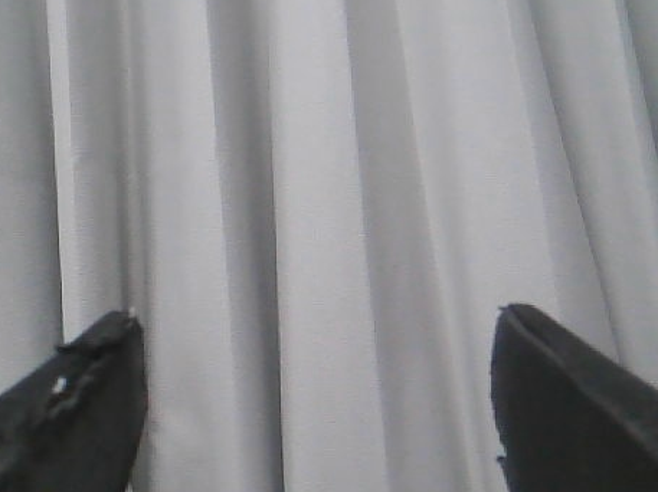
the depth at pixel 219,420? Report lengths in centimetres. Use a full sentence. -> Relative to the camera, pixel 219,420 sits at a depth of 59.4 centimetres.
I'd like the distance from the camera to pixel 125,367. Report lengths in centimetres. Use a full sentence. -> Looking through the camera, pixel 125,367 is about 9.9 centimetres away.
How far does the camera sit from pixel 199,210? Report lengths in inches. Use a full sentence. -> Measured from the camera, pixel 199,210 is 23.8 inches away.
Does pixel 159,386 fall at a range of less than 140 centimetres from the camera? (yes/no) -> yes
